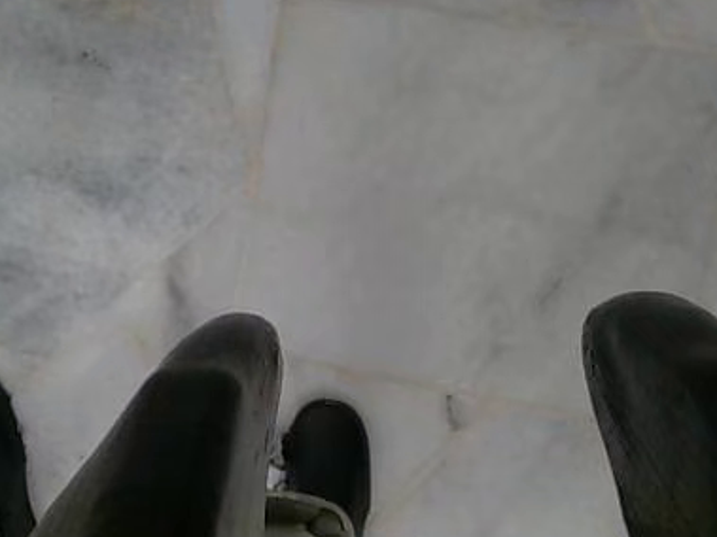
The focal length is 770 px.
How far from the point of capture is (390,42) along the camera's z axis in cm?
65.3

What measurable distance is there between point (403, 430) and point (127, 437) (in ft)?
1.97

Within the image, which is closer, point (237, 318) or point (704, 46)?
point (237, 318)

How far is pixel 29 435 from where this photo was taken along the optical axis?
663 millimetres

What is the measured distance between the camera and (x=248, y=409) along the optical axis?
75 millimetres

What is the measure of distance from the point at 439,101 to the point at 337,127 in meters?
0.09

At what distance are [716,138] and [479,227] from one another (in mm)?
208

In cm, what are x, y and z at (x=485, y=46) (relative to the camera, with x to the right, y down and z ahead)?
(10.6, -18.6, 65.2)

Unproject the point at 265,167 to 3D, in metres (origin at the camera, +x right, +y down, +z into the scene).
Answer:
(-0.080, -0.086, 0.656)

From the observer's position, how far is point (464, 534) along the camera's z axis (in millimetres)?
649

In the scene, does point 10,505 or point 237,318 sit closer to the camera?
point 237,318

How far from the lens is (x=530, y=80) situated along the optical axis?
25.63 inches

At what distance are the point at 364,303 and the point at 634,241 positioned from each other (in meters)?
0.23

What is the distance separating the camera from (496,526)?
0.65 meters

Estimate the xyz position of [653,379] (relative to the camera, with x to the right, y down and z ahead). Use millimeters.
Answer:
(30, 11, 80)

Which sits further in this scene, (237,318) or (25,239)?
(25,239)

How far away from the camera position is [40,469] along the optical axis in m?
0.66

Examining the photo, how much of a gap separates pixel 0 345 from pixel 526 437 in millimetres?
462

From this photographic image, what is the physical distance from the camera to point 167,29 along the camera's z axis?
658 mm

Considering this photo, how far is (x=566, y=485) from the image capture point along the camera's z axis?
2.107ft

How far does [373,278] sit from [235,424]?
584 millimetres
